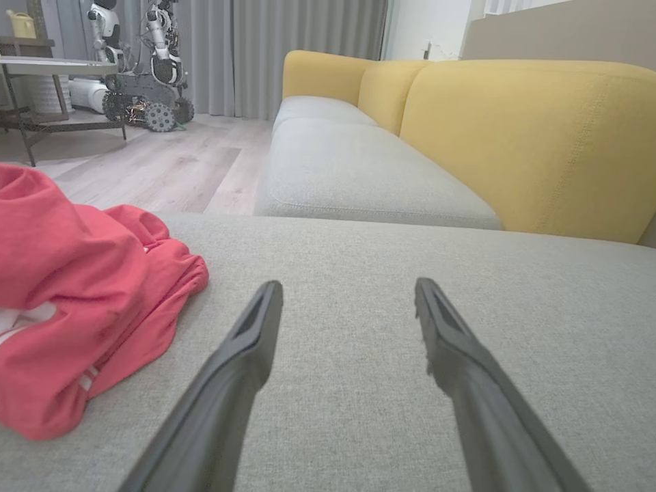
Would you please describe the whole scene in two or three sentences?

Two dark gripper fingers reach over a grey upholstered seat, with a crumpled red and white piece of fabric lying on the left. The sofa continues into the background with a yellow backrest. Beyond it are a pale wood floor, a table, grey curtains and a wheeled robot with arms.

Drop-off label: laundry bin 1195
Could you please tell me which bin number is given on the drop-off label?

Bin 1195

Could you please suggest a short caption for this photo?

Gripper above a grey sofa seat

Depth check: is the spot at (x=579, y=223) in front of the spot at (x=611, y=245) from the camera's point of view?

No.

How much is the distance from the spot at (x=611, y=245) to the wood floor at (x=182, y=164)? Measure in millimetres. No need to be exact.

1979 millimetres.

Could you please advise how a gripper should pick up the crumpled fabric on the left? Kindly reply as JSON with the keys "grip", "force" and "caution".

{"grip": "pinch a raised fold between the fingers", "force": "gentle but firm", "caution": "avoid pinching the seat fabric underneath"}

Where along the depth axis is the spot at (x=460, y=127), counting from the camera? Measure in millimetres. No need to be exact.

1082 millimetres.

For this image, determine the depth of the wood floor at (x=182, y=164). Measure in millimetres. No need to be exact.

1956 millimetres.

